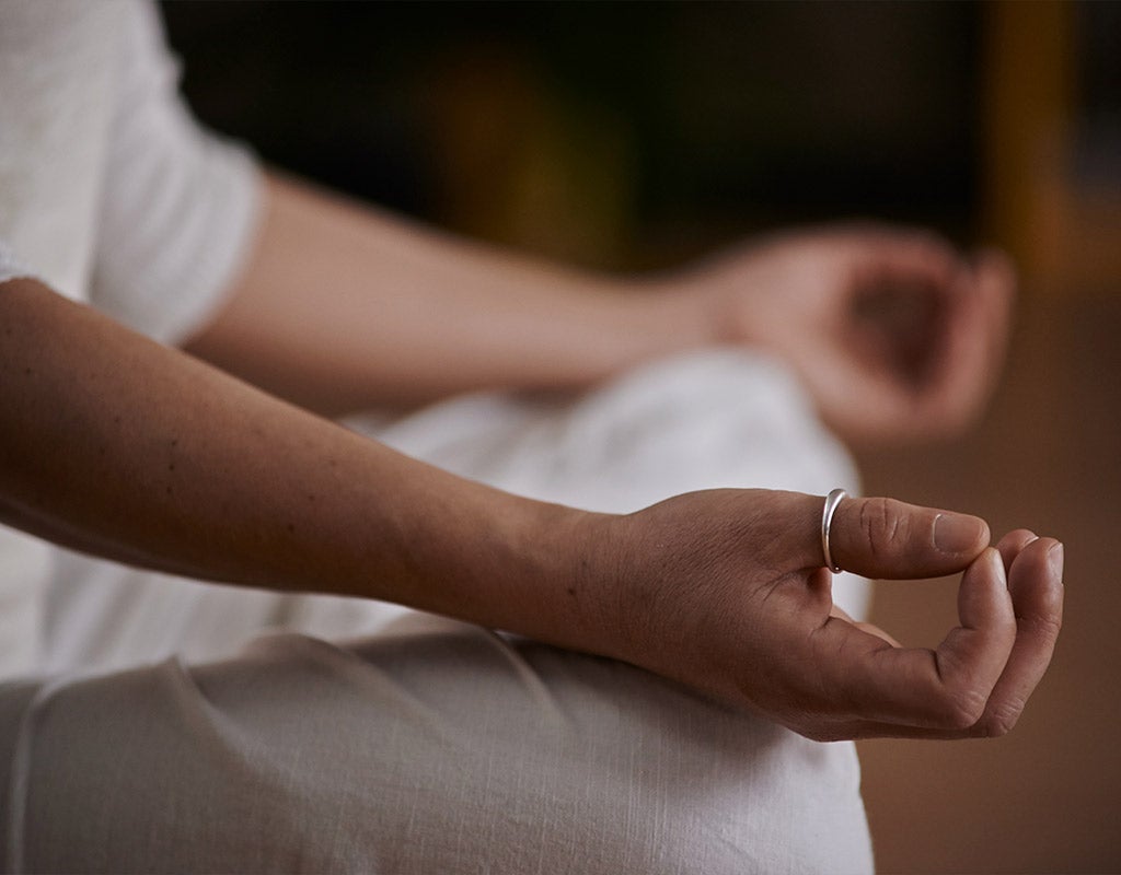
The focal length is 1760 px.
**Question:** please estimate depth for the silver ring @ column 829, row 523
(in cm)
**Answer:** I'd say 47.2cm.

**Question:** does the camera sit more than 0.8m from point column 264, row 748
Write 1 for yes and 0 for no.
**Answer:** 0

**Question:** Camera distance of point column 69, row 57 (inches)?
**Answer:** Roughly 25.3in from the viewpoint.

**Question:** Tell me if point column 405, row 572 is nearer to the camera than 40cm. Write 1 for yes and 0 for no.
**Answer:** 0

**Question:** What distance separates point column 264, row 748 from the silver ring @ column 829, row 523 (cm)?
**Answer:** They're about 18.2cm apart.

